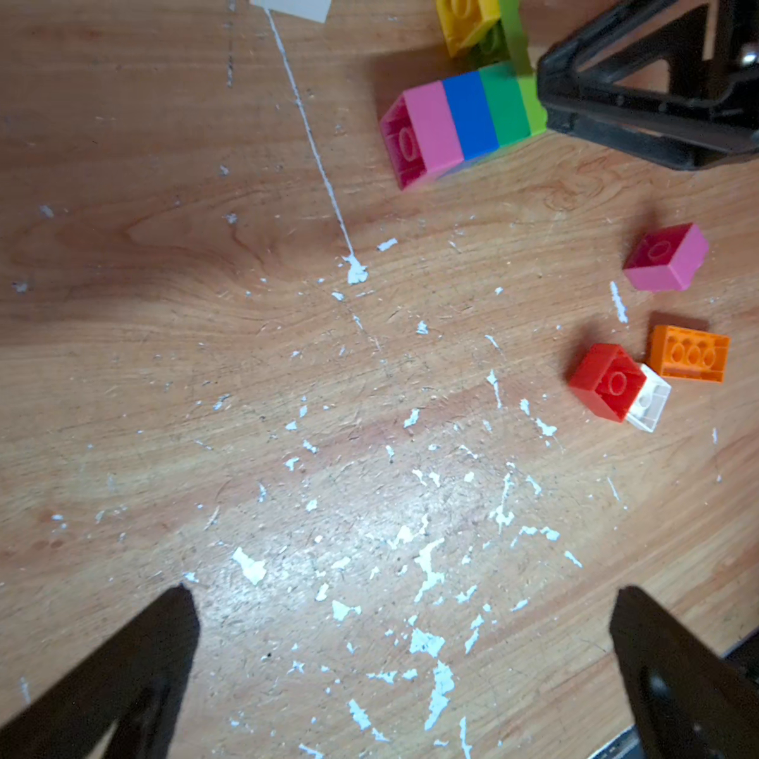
the small pink brick at <667, 259> approach-axis distance ahead of gripper (meters): 0.18
the orange brick at <688, 354> approach-axis distance ahead of gripper (meters): 0.19
horizontal and vertical end effector correction for the small pink brick at <667, 259> (meters; positive means right and up): [0.15, 0.03]
left or right from the jaws to the orange brick at <688, 354>: right
